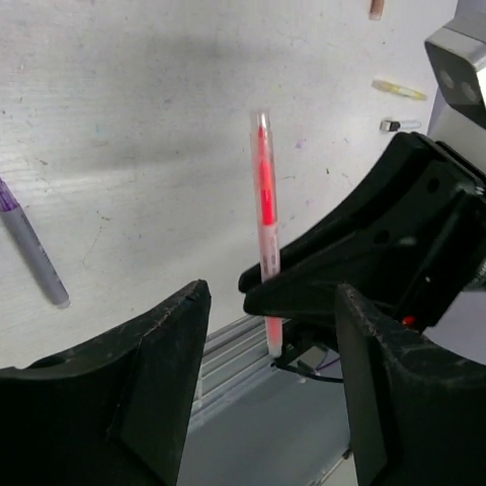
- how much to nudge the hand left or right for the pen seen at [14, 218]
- left by 15.7 centimeters
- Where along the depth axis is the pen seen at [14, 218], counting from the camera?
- about 23.6 centimeters
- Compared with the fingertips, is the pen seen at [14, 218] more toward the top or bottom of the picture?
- top
